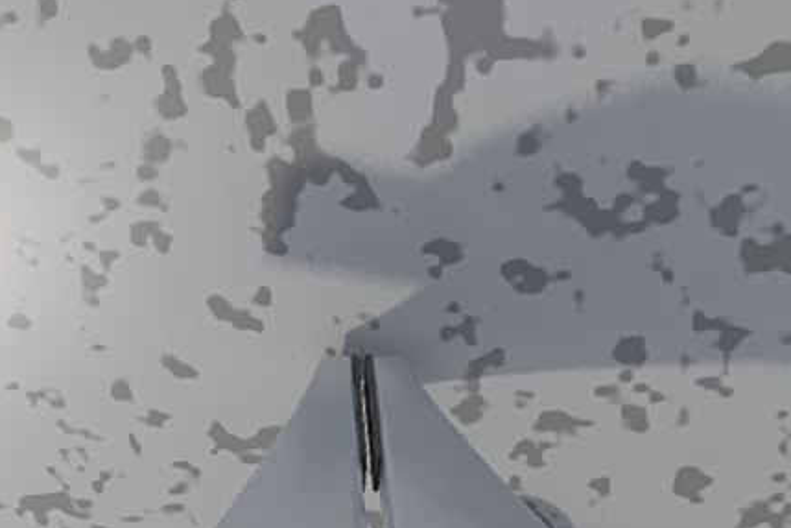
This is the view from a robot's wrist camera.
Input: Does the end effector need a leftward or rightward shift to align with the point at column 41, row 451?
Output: Left.
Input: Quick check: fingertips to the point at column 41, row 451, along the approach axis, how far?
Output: Approx. 7 millimetres.
